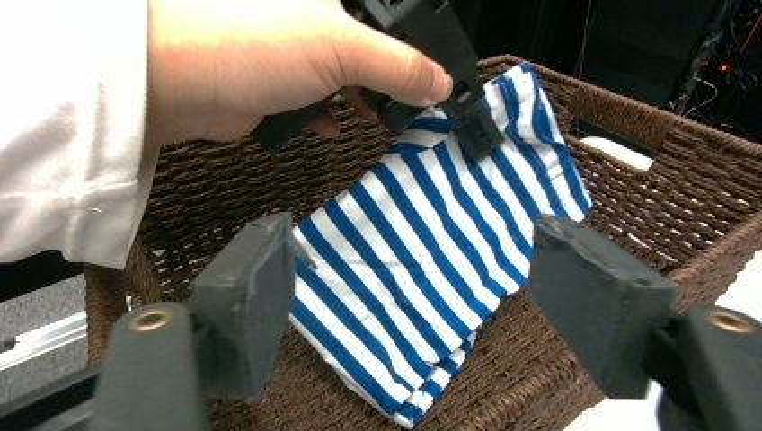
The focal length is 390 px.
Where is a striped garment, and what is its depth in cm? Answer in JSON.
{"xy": [416, 243], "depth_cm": 23.0}
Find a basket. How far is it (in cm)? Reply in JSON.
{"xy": [678, 211], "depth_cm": 30.4}
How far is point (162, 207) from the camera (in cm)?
29.4
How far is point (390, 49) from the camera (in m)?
0.16
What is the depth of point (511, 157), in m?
0.25
